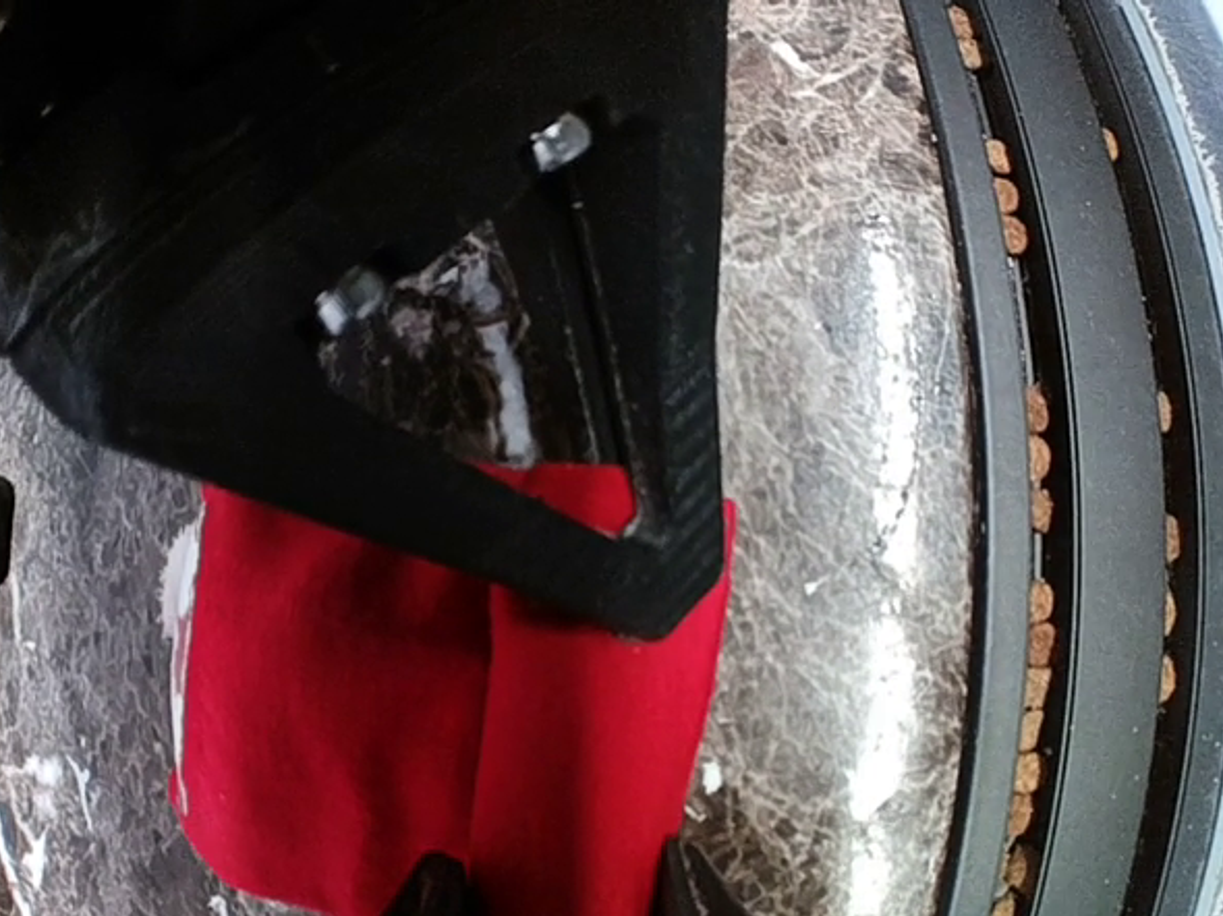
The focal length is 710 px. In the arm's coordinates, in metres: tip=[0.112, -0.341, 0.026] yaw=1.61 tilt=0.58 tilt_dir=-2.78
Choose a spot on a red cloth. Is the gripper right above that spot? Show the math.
Red cloth: at (388, 709)
Going straight down, the gripper lands at: (559, 871)
Gap right in the image ≈ -0.027 m
Gap up in the image ≈ 0.022 m
Image right, in the arm's axes = (cos(yaw), sin(yaw)) = (cos(1.61), sin(1.61)) = (-0.039, 0.999)
Image up, in the arm's axes = (-sin(yaw), cos(yaw)) = (-0.999, -0.039)
Move = gap right × image right + gap up × image up = -0.027 × (-0.039, 0.999) + 0.022 × (-0.999, -0.039) = (-0.021, -0.028) m
Target = tip + move = (0.112, -0.341) + (-0.021, -0.028) = (0.091, -0.369) m
Length of the move = √((-0.021)² + (-0.028)²) = 0.035 m
Lined up (within 0.02 m)? 0.035 ≥ 0.02, so no
